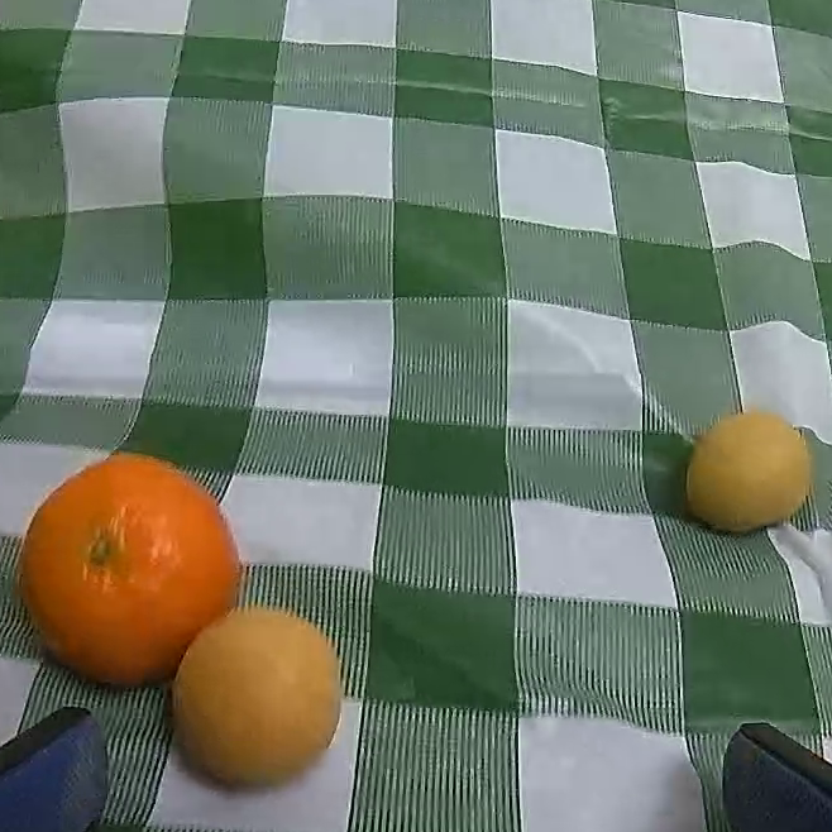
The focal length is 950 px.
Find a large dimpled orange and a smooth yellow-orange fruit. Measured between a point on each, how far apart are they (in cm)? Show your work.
Large dimpled orange: pixel (129, 564), depth ≈ 14.8 cm
Smooth yellow-orange fruit: pixel (258, 697), depth ≈ 14.3 cm
Difference in the image plane ≈ 3.0 cm
Depth difference = 14.8 − 14.3 = 0.5 cm
Distance = √(difference in the image plane² + depth difference²) = √(3.0² + 0.5²) = 3.0 cm
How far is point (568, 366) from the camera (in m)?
0.226
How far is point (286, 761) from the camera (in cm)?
14.5
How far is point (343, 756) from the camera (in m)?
0.155
